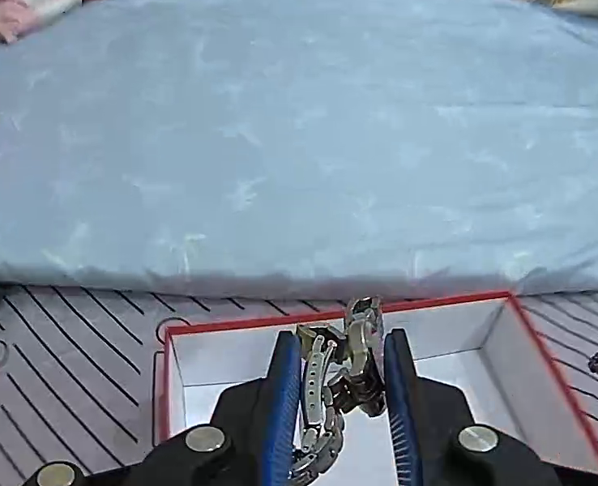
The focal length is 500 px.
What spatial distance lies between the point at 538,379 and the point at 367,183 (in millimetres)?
230

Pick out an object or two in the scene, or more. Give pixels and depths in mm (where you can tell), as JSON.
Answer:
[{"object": "silver metal watch band", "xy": [328, 402]}, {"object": "light blue mattress", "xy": [340, 142], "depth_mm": 487}, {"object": "red-rimmed white box", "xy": [535, 385], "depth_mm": 294}]

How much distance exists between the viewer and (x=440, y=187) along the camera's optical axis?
1.467ft

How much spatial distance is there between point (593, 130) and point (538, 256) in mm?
331

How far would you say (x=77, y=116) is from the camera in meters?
0.48

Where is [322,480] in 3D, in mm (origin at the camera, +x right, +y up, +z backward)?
(12, -143, -276)

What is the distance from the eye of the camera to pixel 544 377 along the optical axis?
0.28 m

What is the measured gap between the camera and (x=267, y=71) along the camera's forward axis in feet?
1.95

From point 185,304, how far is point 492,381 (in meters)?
0.23

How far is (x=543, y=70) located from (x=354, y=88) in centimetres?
39.1

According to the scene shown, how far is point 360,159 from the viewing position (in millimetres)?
472

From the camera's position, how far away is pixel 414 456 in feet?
0.24

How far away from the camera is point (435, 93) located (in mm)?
598

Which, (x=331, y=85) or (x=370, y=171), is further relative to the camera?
(x=331, y=85)

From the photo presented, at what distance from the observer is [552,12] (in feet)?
3.04

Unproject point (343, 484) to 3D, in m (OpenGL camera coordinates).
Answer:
(0.025, -0.146, -0.274)

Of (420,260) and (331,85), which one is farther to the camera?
(331,85)

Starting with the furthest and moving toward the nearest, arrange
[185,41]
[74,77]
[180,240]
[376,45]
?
1. [376,45]
2. [185,41]
3. [74,77]
4. [180,240]
